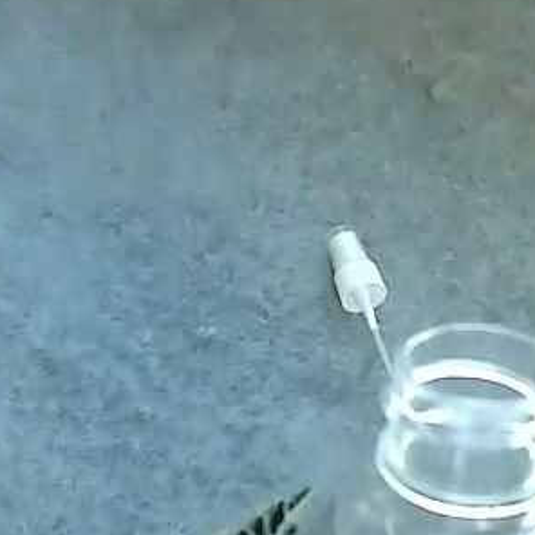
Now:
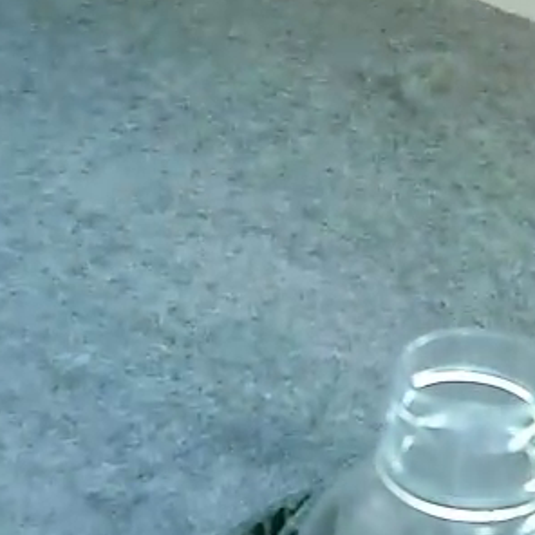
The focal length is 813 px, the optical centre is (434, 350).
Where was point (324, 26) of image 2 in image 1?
[370, 17]
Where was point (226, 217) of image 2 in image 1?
[299, 209]
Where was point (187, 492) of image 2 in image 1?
[285, 423]
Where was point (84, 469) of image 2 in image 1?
[221, 407]
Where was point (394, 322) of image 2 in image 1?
[420, 300]
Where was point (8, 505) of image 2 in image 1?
[179, 430]
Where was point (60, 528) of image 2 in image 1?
[211, 446]
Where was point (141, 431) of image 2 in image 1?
[254, 381]
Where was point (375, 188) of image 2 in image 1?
[408, 183]
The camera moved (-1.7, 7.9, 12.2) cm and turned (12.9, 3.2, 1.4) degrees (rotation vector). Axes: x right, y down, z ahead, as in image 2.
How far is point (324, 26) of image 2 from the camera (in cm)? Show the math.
Same point in image 1: (370, 17)
Lens distortion: small
With the camera's turn undone = (370, 17) rotated by (-12.9, -3.2, -1.4) degrees = (324, 217)
Shift in y = 217 − 26 = 191 px
Pixels from centre = 217 − 350 = -133 px
Depth = (focal length × move down − pixels from centre × move ahead) / shift = (813 × 7.9 − (-133) × 12.2) / 191 = (6422.7 − (-1622.6)) / 191 = 8045.3 / 191 = 42.1 cm
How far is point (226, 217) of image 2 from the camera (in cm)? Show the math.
Same point in image 1: (299, 209)
Lens distortion: small
With the camera's turn undone = (299, 209) rotated by (-12.9, -3.2, -1.4) degrees = (253, 397)
Shift in y = 397 − 217 = 180 px
Pixels from centre = 397 − 350 = 47 px
Depth = (focal length × move down − pixels from centre × move ahead) / shift = (813 × 7.9 − 47 × 12.2) / 180 = (6422.7 − 573.4) / 180 = 5849.3 / 180 = 32.5 cm
